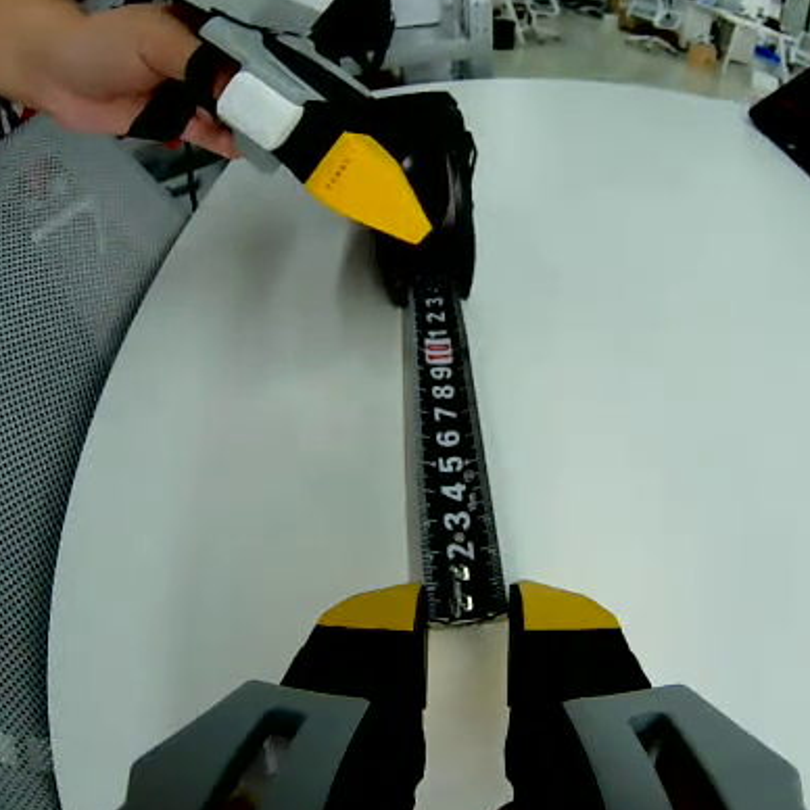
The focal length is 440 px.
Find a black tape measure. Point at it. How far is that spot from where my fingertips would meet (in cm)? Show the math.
Where the fingertips would meet: pixel (482, 564), depth ≈ 12.5 cm
Black tape measure: pixel (460, 552), depth ≈ 11.9 cm
Ahead = object depth − fingertip depth = 11.9 − 12.5 = -0.6 cm
Right of the fingertips ≈ -0.6 cm
Down from the fingertips ≈ -0.7 cm
Straight-line distance = √(ahead² + right² + down²) = √((-0.6)² + (-0.6)² + (-0.7)²) = 1.1 cm
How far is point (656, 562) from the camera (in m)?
0.133
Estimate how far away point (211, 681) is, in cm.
10.6
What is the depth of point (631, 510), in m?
0.146
